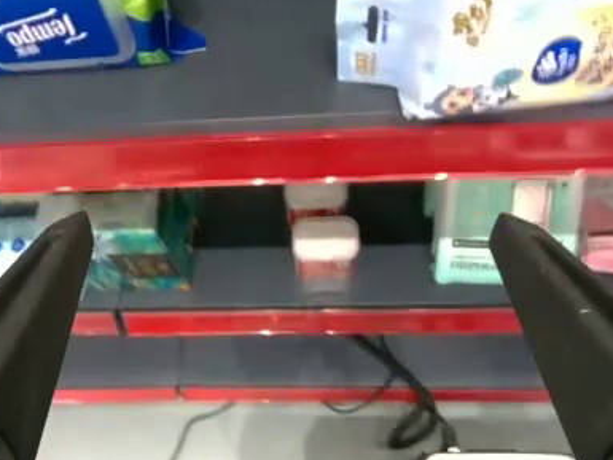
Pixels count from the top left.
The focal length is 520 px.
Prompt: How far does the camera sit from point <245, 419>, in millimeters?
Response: around 1109 millimeters

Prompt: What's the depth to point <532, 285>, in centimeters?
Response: around 11.1 centimeters

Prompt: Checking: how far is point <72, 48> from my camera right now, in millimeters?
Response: around 347 millimeters

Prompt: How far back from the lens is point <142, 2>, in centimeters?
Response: around 32.4 centimeters

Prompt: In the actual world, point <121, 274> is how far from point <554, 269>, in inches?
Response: around 23.4 inches

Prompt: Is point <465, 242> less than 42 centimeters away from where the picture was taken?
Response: no

